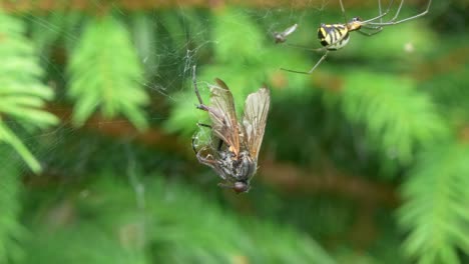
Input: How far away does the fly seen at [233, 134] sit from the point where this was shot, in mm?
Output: about 93 mm
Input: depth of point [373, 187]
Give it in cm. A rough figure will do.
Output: about 13 cm
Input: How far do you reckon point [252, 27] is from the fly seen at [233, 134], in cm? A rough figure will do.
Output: about 2 cm
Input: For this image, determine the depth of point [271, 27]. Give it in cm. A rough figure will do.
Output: about 11 cm
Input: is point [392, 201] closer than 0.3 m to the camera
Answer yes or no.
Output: yes
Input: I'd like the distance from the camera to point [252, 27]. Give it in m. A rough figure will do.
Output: about 0.11 m
